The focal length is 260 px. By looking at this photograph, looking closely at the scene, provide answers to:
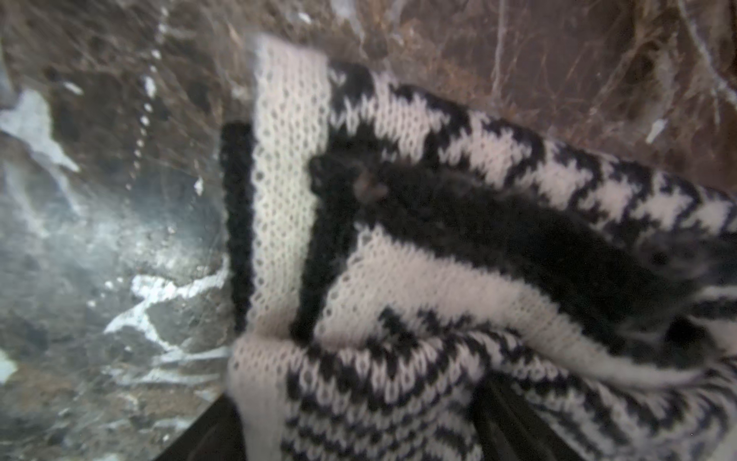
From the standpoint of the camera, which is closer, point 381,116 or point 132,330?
point 381,116

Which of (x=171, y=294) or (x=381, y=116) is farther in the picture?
(x=171, y=294)

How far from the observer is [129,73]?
0.217 feet

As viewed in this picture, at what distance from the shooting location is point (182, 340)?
0.289ft

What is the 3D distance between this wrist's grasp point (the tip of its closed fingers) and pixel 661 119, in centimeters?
17.0

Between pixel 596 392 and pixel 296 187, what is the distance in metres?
0.10

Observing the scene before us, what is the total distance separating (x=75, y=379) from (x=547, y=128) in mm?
187

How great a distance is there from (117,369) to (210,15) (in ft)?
0.35

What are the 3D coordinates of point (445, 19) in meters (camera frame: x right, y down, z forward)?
(0.026, -0.064, 0.083)

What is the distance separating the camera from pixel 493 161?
71 mm

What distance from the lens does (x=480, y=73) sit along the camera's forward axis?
0.09 meters

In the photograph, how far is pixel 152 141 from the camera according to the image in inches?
2.81

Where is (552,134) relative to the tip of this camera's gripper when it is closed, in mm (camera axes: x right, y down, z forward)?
(76, -88, 11)

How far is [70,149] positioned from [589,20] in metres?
0.17

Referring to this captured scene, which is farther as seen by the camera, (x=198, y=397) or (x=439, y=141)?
(x=198, y=397)

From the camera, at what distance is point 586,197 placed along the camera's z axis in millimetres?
81

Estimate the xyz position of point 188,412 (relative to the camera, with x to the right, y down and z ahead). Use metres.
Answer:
(-0.066, 0.063, 0.096)

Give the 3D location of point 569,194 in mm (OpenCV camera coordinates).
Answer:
(63, -11, 80)

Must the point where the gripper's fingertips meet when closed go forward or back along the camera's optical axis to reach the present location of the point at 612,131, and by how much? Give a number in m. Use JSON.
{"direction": "forward", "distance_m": 0.018}

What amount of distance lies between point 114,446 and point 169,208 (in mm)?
86

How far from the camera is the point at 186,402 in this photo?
0.10 meters

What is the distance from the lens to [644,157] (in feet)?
0.40

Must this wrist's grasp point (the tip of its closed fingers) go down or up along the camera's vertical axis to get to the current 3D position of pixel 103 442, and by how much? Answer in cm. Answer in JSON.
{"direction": "down", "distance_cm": 1.9}

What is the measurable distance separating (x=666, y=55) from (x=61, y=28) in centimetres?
20.8

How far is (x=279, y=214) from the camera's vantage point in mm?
61
